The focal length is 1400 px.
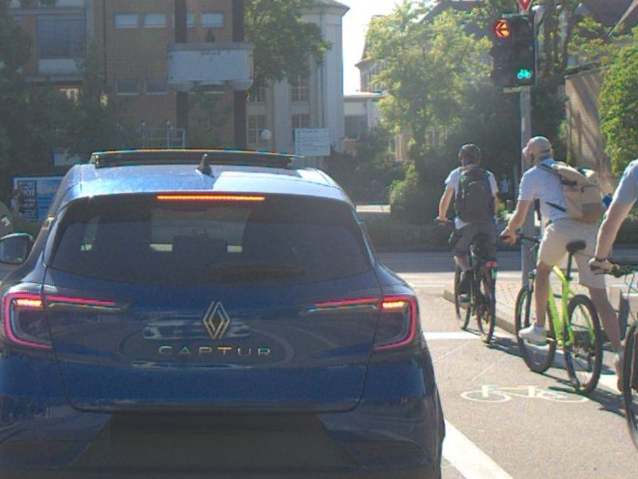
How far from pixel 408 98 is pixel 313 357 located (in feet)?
240

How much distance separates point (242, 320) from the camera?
4.80 meters

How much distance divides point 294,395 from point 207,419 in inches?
12.4

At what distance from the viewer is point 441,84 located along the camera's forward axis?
7646cm

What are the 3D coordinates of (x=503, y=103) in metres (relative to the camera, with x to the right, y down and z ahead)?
(5.23, -3.71, 40.32)

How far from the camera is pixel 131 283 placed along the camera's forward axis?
16.0 feet

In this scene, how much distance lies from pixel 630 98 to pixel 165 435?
143 feet

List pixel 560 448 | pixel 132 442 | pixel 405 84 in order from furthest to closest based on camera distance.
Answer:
pixel 405 84, pixel 560 448, pixel 132 442

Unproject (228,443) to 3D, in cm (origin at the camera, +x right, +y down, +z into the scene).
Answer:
(-32, 69, 501)

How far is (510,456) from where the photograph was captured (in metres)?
7.92

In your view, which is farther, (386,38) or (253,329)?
(386,38)

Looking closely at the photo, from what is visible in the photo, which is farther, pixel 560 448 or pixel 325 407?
pixel 560 448

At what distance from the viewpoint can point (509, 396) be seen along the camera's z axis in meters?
9.94

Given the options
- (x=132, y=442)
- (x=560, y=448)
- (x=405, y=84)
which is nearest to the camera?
(x=132, y=442)

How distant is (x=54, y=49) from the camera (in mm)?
78127

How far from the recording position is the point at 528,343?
11.7 m

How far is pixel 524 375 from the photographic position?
11033mm

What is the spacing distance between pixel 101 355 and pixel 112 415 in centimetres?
20

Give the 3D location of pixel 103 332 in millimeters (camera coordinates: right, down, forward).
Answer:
(-749, 308, 4847)

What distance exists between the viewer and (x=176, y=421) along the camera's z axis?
16.2 feet

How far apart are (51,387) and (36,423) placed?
13 centimetres

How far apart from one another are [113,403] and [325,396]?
0.74 meters
